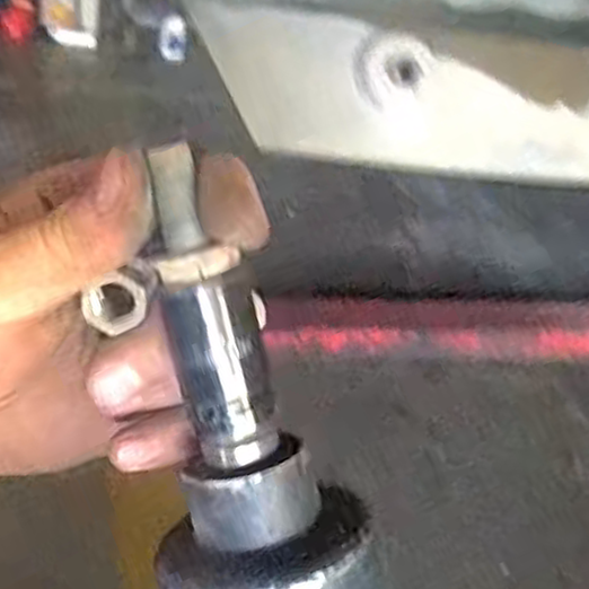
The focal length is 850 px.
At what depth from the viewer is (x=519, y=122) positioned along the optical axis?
57.8cm

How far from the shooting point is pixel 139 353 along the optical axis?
22.0 centimetres

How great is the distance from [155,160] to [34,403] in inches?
3.68

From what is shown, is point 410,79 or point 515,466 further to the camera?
point 515,466

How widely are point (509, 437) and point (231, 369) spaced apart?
54.98 inches

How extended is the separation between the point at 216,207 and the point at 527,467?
135.9 centimetres

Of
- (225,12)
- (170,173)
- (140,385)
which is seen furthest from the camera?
(225,12)

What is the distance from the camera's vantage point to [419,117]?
0.544 metres

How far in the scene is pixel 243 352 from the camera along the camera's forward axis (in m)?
0.206

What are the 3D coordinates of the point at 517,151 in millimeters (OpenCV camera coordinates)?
(147, -94, 573)

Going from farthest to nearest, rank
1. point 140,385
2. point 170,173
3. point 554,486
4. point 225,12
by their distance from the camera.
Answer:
1. point 554,486
2. point 225,12
3. point 140,385
4. point 170,173

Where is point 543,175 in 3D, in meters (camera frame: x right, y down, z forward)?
(0.167, -0.080, 0.581)

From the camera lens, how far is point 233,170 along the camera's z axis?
20.1cm

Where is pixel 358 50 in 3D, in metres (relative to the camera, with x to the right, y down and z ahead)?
(0.039, -0.152, 0.538)

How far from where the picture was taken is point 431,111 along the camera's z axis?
0.547 metres

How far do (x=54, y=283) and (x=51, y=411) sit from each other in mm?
58

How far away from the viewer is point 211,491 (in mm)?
206

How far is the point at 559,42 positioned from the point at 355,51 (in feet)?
0.529

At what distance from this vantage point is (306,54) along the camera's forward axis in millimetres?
532

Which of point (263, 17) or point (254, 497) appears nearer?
point (254, 497)

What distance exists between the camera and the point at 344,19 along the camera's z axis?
0.540m

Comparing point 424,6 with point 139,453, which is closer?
point 139,453

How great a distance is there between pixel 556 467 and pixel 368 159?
1086 millimetres
